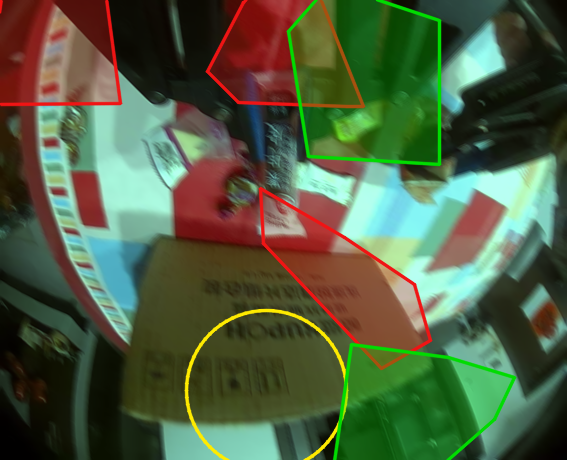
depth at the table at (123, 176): 14cm
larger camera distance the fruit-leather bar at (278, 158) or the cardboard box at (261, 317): the cardboard box
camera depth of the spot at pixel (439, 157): 10cm
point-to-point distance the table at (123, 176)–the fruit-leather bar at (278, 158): 13cm
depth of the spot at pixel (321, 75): 6cm
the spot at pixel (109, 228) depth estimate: 16cm
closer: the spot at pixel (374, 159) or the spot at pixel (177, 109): the spot at pixel (177, 109)
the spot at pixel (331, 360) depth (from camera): 12cm
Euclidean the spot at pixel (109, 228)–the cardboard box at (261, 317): 16cm
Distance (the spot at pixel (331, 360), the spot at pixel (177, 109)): 20cm
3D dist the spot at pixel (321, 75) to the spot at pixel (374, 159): 13cm
